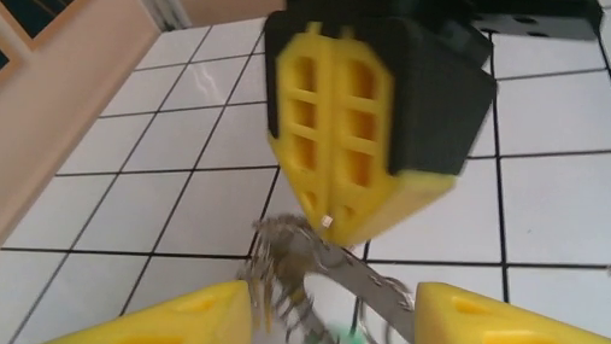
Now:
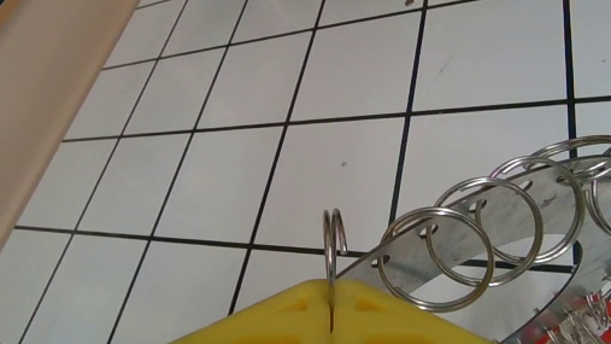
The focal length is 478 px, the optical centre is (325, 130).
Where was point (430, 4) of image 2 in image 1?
hidden
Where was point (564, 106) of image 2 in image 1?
[499, 269]
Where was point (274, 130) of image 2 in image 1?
[235, 263]
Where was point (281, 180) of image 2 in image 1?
hidden
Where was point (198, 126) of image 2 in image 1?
[156, 249]
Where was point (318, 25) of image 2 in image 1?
hidden
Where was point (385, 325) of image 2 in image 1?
on the gripper
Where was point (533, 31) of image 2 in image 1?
[472, 197]
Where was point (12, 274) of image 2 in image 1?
out of view
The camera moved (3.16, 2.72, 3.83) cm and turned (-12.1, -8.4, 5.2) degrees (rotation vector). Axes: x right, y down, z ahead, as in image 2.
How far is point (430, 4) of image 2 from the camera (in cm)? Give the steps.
Same point in image 1: hidden, so can't triangulate
Depth by eye ≈ 37.4 cm
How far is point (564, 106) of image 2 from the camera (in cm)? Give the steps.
Same point in image 1: (499, 269)
Lens distortion: small
Corrected for the turn = (499, 269) rotated by (12.1, 8.4, -5.2) degrees = (584, 150)
Parallax in y = 150 − 106 = 44 px
Pixels from centre = 150 − 130 = 20 px
Depth = (focal length × move down − pixels from centre × move ahead) / parallax = (478 × 2.72 − 20 × 3.83) / 44 = (1300.16 − 76.6) / 44 = 1223.56 / 44 = 27.8 cm
